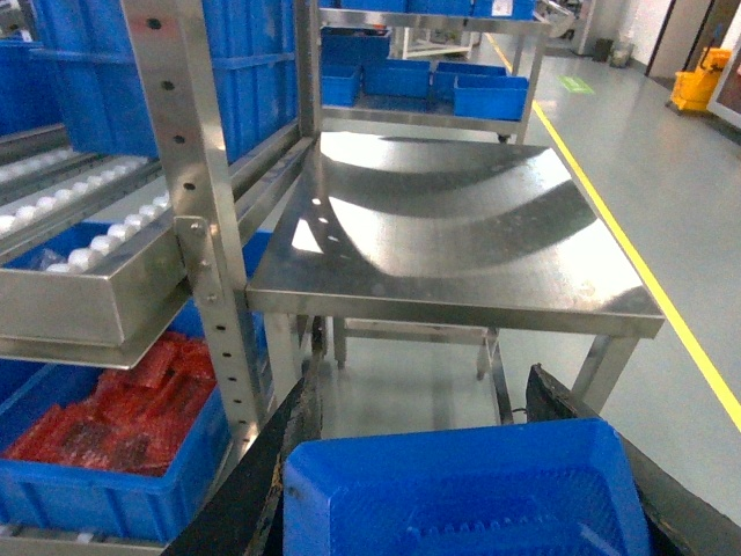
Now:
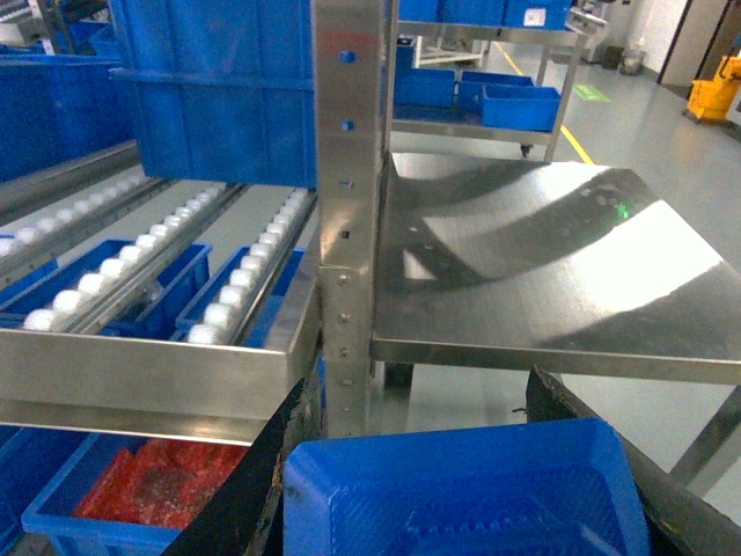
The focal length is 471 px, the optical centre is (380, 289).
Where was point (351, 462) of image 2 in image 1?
on the gripper
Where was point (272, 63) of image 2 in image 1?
hidden
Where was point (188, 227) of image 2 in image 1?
[95, 193]
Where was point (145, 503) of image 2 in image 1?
[67, 450]
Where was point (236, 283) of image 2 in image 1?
[112, 234]
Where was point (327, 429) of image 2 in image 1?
[219, 376]
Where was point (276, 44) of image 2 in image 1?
hidden
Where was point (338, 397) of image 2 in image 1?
[218, 343]
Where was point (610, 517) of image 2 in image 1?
on the gripper
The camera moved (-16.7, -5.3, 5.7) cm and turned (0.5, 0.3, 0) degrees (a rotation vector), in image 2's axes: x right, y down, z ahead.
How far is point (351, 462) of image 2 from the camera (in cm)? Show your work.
Same point in image 1: it moves with the camera, so can't triangulate
Estimated depth: about 6.2 cm
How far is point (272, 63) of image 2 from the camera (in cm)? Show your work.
Same point in image 1: hidden, so can't triangulate
Estimated depth: about 68.1 cm
